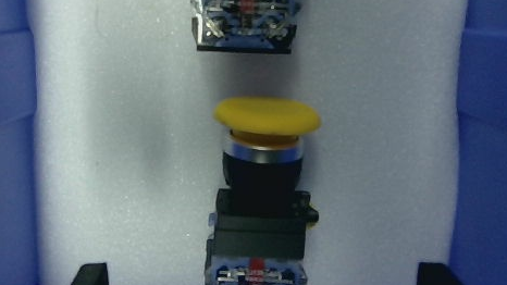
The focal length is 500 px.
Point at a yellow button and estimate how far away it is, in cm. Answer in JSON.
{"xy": [267, 116], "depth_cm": 17.8}
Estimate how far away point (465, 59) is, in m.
0.195
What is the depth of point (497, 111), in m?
0.174
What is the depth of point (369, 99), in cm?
20.2
